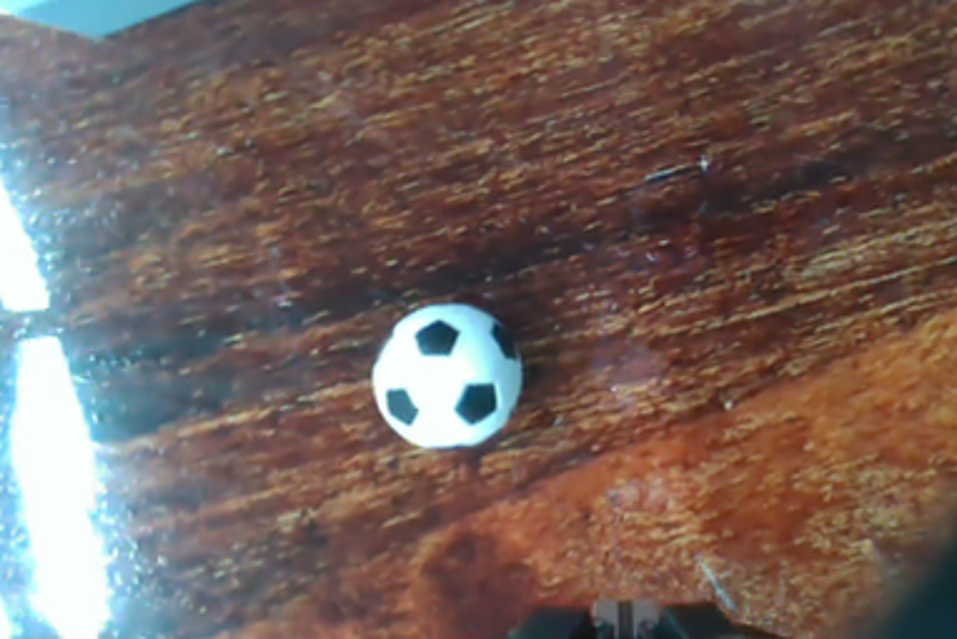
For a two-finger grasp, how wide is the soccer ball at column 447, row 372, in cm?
3.3 centimeters
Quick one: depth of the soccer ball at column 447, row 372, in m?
0.264 meters
